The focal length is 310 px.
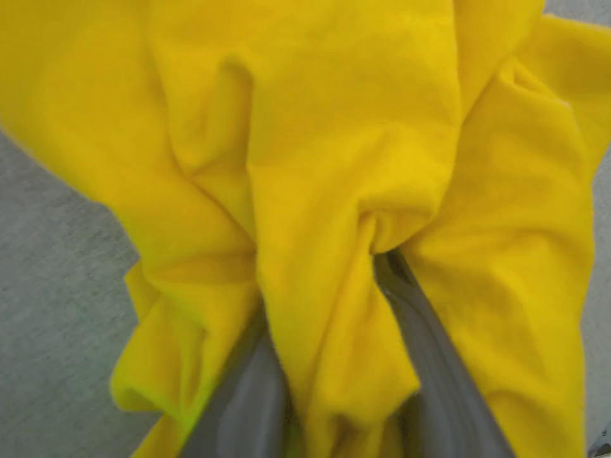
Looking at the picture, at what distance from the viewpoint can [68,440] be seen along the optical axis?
0.300 feet

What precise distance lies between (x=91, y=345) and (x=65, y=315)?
0.036 feet

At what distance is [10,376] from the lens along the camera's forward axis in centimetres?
8.9

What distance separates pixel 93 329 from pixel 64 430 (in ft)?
0.096

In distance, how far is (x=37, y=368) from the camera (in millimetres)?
91

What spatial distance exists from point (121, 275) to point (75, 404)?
3.8 centimetres

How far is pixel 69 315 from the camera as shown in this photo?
9.2 centimetres

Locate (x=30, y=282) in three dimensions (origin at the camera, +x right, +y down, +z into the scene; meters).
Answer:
(-0.076, 0.015, 0.091)

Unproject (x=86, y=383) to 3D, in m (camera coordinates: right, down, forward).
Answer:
(-0.062, 0.044, 0.093)

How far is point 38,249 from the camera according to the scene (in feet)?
0.301

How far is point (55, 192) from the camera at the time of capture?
0.305 ft

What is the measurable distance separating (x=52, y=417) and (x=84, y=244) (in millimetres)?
49

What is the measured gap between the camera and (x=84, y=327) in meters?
0.093

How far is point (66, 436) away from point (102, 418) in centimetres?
1.0

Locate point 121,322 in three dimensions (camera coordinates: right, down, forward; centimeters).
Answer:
(-5.3, 2.7, 9.6)

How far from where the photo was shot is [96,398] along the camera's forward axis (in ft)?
0.307

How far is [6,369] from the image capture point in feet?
0.293
